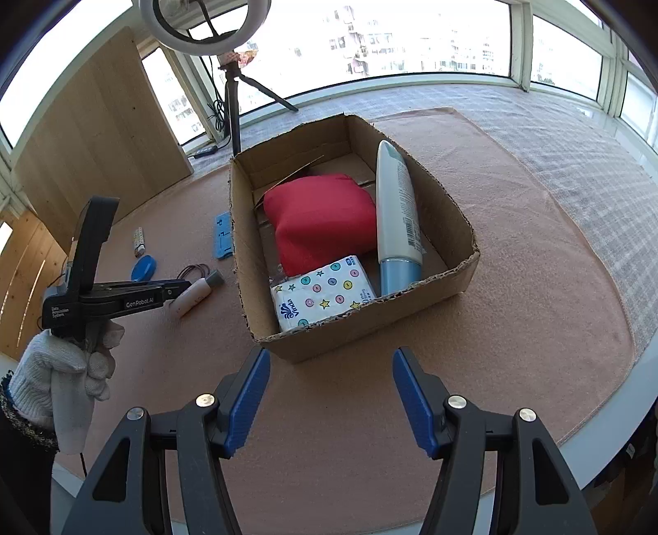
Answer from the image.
Input: How far do you reckon the spot at pixel (321, 383) is from the spot at pixel (145, 321), in cm? Just the number.
Output: 25.0
Input: For the spot at pixel (321, 383) and the spot at pixel (117, 209), whose distance to the camera is larger?
Output: spot at pixel (117, 209)
Input: the spot at pixel (545, 238) vs the spot at pixel (236, 460), which is further away
Output: spot at pixel (545, 238)
Input: Need the farther of the spot at pixel (170, 102) and the spot at pixel (145, 321) from the camera.
Output: spot at pixel (170, 102)
Input: How far back from the lens is the spot at pixel (432, 281), in cm? Just the number.
Output: 14.2
Input: How much distance lies between the spot at pixel (432, 281) and the spot at pixel (117, 209), point to point, in cm? Just the number.
Output: 67.2
